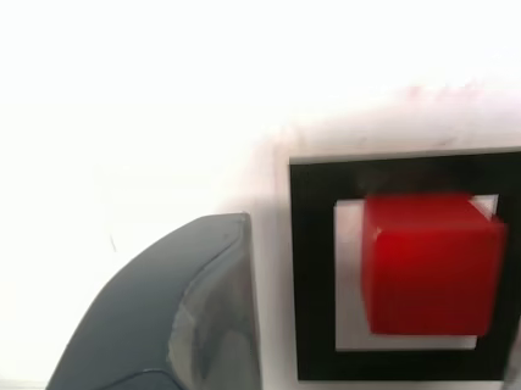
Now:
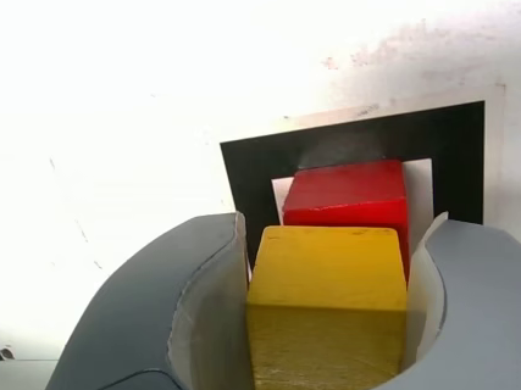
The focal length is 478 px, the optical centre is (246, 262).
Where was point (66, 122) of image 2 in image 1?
[121, 122]
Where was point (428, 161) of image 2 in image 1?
[495, 197]
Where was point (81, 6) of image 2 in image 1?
[166, 4]
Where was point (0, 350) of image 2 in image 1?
out of view
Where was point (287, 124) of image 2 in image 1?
[363, 148]
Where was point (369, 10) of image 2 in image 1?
[461, 48]
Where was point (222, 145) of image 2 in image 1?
[291, 163]
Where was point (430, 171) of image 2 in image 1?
[492, 207]
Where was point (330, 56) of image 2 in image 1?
[416, 88]
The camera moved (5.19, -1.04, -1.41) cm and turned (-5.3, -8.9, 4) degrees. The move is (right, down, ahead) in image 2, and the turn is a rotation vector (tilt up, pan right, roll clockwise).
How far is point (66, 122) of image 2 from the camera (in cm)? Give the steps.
In image 1: (121, 122)
Lens distortion: small
Corrected for the turn = (121, 122) rotated by (5.3, 8.9, -4) degrees = (184, 84)
Parallax in x = 184 − 66 = 118 px
Pixels from centre = 184 − 246 = -62 px
Depth = (focal length × move right − pixels from centre × move ahead) / parallax = (478 × 5.19 − (-62) × (-1.41)) / 118 = (2480.82 − 87.42) / 118 = 2393.4 / 118 = 20.3 cm
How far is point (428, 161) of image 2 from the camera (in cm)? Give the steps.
In image 1: (495, 197)
Lens distortion: small
Corrected for the turn = (495, 197) rotated by (5.3, 8.9, -4) degrees = (597, 120)
Parallax in x = 597 − 428 = 169 px
Pixels from centre = 597 − 246 = 351 px
Depth = (focal length × move right − pixels from centre × move ahead) / parallax = (478 × 5.19 − 351 × (-1.41)) / 169 = (2480.82 − (-494.91)) / 169 = 2975.73 / 169 = 17.6 cm
